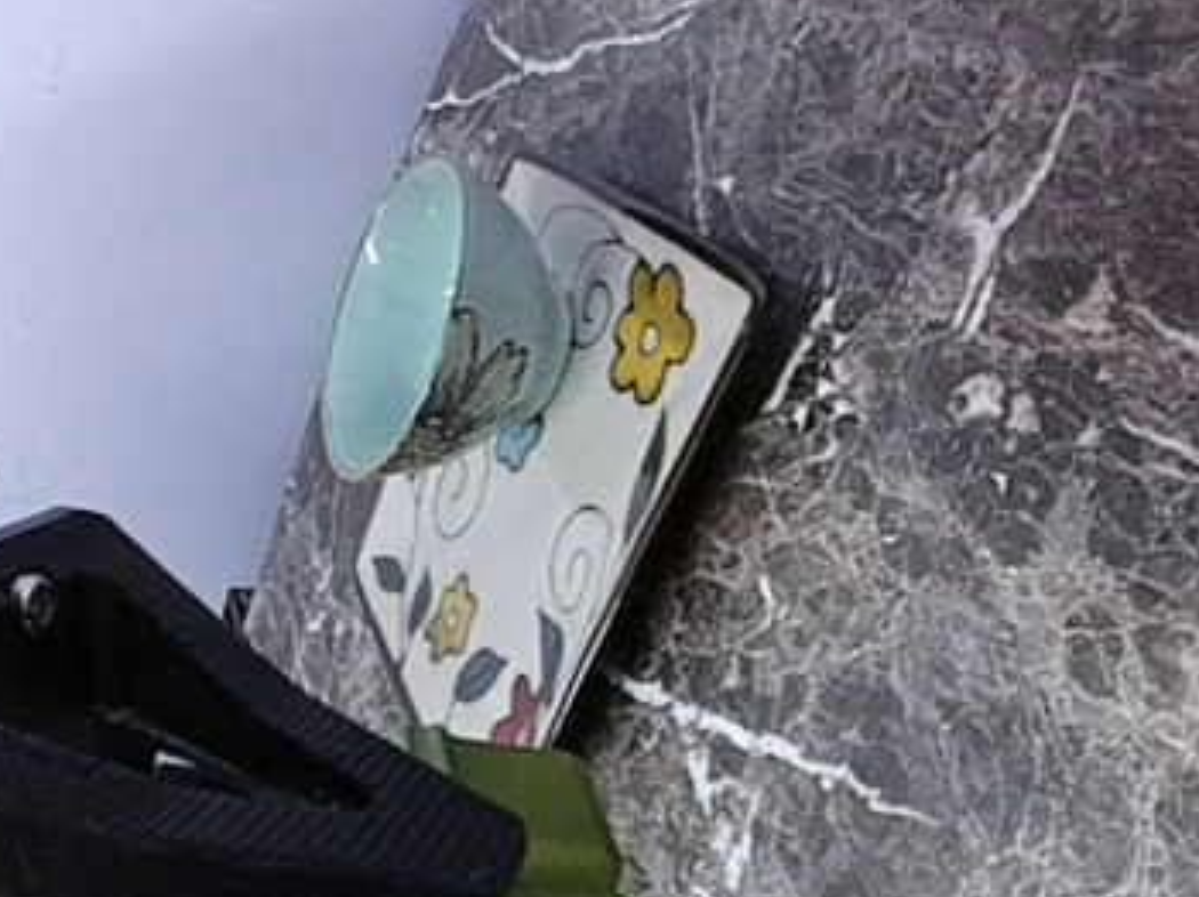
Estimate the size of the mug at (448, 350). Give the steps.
Real size ≈ 9.6 cm
Opposite edges: (420, 467), (489, 188)
Size in pixels = √((489 - 420)² + (467 - 188)²) = 287 px
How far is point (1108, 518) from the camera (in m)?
0.229
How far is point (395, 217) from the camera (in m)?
0.421
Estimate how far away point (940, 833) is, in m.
0.253
